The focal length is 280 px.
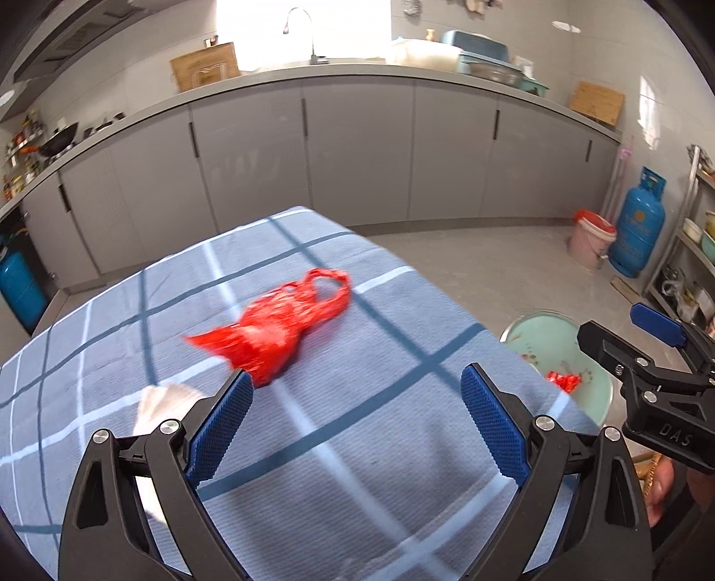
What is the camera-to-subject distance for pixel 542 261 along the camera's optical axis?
114.2 centimetres

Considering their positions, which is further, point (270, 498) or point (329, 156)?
point (329, 156)

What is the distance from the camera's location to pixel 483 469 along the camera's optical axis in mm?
140

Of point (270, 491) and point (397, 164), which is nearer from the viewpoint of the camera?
point (270, 491)

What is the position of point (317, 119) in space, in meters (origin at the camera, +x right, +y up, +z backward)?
(-0.136, 0.636, -0.861)

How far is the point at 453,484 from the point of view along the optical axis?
136mm

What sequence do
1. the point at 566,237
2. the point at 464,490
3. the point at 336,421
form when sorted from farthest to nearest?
1. the point at 566,237
2. the point at 336,421
3. the point at 464,490

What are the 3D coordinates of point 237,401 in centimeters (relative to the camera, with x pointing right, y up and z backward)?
(-4.5, -4.2, -9.5)

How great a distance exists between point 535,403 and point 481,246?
1.20 meters

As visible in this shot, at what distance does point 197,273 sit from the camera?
30.1 cm

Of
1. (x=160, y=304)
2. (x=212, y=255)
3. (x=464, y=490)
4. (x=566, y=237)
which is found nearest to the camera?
(x=464, y=490)

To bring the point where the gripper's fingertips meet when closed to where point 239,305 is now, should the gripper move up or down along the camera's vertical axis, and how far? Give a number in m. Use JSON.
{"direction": "up", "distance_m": 0.022}

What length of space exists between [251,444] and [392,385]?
0.11m

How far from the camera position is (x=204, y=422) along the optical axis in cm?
7.1

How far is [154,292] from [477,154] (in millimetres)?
1271

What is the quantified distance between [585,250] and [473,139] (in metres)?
0.82

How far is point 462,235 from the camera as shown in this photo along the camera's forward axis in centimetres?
128.9

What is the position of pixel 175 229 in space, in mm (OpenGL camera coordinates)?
(-792, 284, -1017)

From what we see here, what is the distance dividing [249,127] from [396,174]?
0.62 metres

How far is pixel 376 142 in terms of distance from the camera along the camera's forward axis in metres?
0.96

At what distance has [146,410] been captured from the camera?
5.60 inches

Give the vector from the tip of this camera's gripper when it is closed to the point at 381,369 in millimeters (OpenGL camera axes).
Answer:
(21, -25, -78)

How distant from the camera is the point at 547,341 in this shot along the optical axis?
15.49 inches

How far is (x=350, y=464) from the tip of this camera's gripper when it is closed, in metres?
0.08

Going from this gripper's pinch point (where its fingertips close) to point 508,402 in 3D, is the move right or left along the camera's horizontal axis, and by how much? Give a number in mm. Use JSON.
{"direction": "right", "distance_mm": 53}

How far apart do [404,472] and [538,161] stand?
154.9 centimetres

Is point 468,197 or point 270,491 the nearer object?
point 270,491
